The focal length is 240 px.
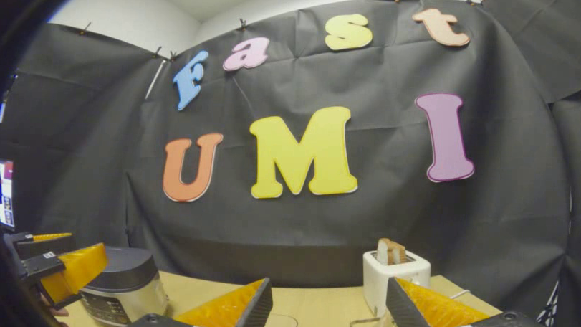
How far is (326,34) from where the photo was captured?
2.858 ft

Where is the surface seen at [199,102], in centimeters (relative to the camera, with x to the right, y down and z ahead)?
(-42.6, -32.8, 101.2)

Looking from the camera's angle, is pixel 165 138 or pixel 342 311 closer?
pixel 342 311

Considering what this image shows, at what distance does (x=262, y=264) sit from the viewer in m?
0.70

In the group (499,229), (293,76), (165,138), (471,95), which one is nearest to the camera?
(499,229)

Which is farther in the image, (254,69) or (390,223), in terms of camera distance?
(254,69)

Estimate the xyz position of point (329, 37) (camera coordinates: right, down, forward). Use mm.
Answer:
(137, -611, 861)

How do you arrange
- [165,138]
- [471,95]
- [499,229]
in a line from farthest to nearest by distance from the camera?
1. [165,138]
2. [471,95]
3. [499,229]

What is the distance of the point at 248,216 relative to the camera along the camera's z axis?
756mm

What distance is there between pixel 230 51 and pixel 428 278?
4.218ft

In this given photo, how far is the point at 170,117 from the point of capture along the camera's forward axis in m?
1.07

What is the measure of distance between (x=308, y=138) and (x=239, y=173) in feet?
0.91

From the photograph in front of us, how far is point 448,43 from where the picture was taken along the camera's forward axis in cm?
65.0

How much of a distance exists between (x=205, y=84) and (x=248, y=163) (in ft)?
1.82

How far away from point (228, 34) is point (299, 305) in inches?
57.13

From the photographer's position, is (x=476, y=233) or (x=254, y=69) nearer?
(x=476, y=233)

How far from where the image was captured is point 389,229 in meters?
0.60

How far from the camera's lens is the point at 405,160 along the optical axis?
613 millimetres

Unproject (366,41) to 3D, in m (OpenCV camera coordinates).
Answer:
(0.274, -0.568, 0.795)

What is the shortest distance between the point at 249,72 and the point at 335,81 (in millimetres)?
388

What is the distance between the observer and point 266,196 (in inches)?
29.75

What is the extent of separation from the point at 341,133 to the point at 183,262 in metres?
0.82

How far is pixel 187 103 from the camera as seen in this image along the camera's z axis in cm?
104.9
